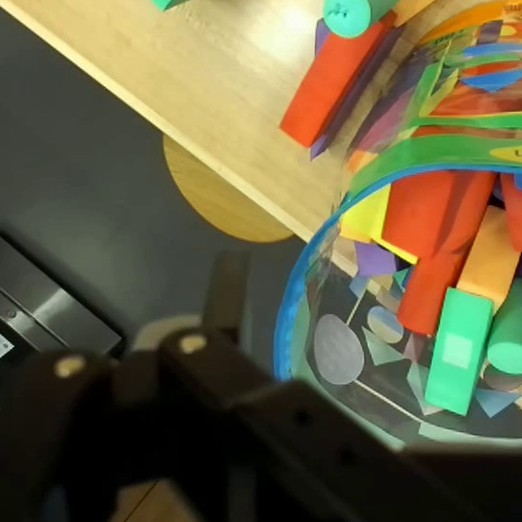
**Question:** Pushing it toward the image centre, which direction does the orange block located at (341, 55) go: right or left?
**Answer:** left

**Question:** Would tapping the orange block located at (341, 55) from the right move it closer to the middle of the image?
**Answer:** yes

